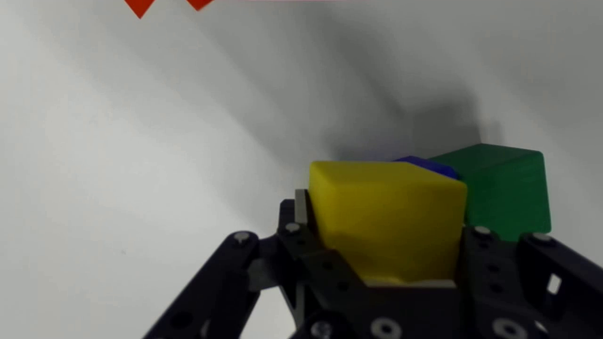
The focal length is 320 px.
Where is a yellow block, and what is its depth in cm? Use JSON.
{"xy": [388, 205], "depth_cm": 11.6}
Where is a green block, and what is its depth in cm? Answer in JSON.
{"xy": [499, 170], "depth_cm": 17.6}
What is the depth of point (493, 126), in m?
0.225
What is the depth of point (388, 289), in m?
0.088
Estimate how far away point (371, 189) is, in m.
0.115
